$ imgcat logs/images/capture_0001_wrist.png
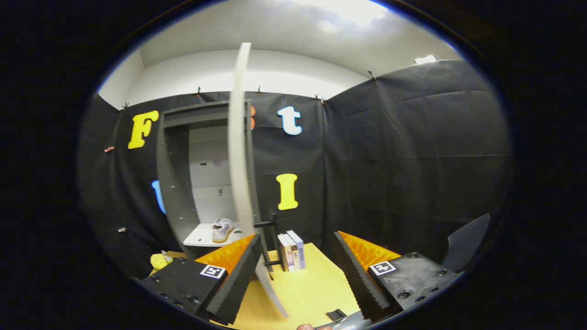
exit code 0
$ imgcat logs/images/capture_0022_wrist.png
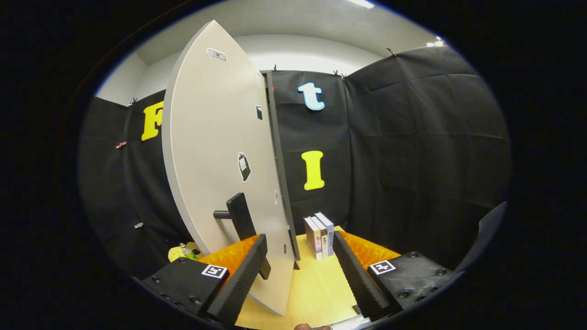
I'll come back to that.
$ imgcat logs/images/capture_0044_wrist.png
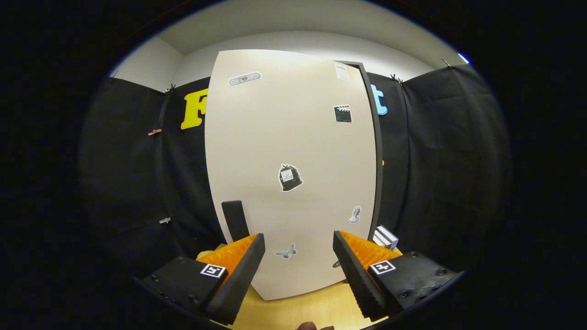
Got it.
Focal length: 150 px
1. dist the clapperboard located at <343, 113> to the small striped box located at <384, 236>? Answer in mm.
around 515 mm
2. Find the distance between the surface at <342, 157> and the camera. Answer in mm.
around 278 mm
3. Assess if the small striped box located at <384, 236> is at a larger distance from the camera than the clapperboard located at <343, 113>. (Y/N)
Y
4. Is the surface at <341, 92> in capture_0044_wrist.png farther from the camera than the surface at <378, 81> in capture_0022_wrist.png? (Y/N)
N
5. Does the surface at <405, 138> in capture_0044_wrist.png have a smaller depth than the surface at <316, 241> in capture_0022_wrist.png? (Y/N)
N
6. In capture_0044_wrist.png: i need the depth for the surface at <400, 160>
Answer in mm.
around 785 mm
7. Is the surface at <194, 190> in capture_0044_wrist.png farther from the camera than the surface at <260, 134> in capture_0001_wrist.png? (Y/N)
N
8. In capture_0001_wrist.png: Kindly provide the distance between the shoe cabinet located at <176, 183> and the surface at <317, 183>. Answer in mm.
around 892 mm
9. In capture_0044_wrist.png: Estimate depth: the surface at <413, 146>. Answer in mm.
around 730 mm
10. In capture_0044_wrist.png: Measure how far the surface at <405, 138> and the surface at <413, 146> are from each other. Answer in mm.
around 85 mm
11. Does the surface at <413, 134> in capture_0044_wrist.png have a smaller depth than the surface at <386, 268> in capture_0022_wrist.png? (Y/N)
N
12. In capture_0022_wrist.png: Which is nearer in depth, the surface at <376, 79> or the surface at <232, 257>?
the surface at <232, 257>
